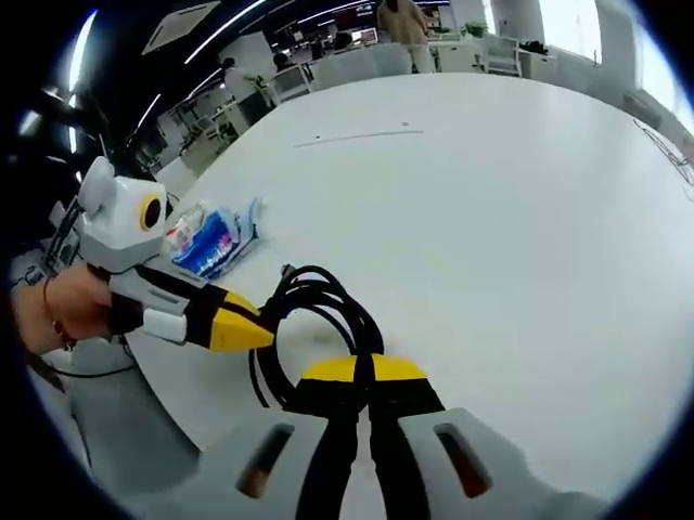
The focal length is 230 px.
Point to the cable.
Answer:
(315, 304)

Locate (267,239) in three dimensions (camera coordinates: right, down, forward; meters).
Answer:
(-0.128, -0.018, 0.301)

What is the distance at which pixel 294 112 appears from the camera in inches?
28.55

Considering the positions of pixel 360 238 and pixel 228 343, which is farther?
pixel 360 238

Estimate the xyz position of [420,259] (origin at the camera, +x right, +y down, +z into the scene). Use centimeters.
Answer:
(5.9, 0.7, 21.7)

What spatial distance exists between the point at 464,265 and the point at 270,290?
209mm

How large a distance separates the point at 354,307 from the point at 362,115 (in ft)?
1.660

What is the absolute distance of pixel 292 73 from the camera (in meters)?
2.066

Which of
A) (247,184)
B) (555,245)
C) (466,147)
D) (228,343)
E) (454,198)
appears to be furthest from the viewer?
(247,184)

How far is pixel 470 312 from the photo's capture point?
0.172 metres

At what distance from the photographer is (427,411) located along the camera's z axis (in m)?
0.058

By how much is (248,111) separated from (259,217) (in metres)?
3.794

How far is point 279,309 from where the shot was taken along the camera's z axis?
175 mm

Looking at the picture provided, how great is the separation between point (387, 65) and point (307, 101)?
1.376ft

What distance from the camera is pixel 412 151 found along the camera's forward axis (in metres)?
0.332

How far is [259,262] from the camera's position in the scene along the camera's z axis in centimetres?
27.8

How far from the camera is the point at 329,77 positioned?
0.892m

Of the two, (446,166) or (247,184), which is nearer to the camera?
(446,166)
